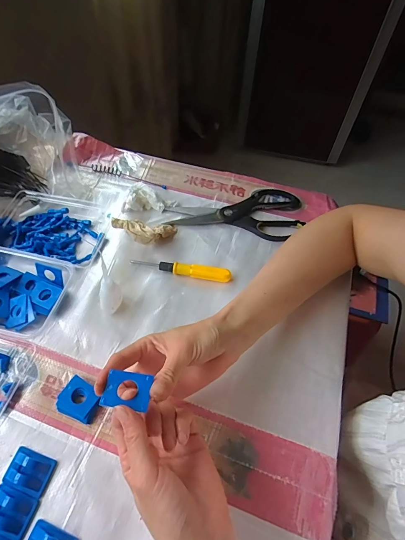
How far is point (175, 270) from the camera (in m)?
0.448
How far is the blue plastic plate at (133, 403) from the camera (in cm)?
27.9
